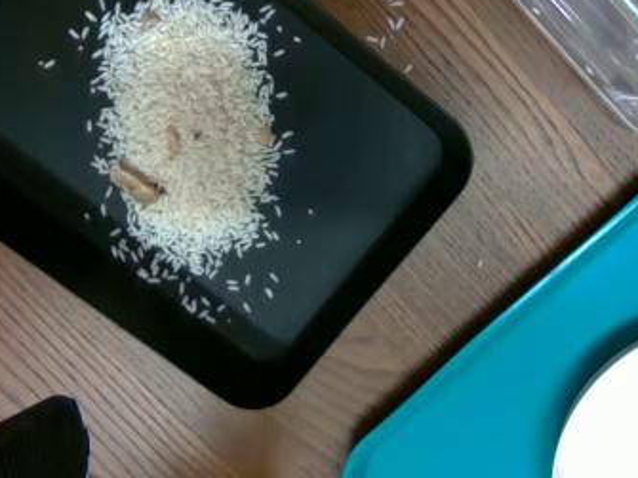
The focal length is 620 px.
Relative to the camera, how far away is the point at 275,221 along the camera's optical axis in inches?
13.71

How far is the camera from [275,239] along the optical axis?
0.351 metres

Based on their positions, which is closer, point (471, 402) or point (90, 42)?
point (90, 42)

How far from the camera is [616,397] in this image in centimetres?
34.1

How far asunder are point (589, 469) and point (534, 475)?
0.112 ft

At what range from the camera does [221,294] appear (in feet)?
1.183

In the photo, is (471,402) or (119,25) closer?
(119,25)

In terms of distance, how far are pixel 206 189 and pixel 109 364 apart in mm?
120

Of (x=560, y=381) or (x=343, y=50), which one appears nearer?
(x=343, y=50)

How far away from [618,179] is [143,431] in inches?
12.30

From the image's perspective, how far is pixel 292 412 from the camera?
37.6 cm

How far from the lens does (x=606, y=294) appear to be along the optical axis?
1.117 feet

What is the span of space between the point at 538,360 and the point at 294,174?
17.7 cm

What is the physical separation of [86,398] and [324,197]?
186mm

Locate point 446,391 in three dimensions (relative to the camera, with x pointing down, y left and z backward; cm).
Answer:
(9.0, -7.6, -36.2)

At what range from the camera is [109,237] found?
0.358m

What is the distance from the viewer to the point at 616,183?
328 mm

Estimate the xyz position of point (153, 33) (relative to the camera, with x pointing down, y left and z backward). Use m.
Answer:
(-0.107, 0.085, -0.328)

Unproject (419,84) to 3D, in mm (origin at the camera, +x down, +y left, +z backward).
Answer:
(-83, -54, -325)

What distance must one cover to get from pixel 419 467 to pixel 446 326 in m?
0.090

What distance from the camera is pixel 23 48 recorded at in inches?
13.22
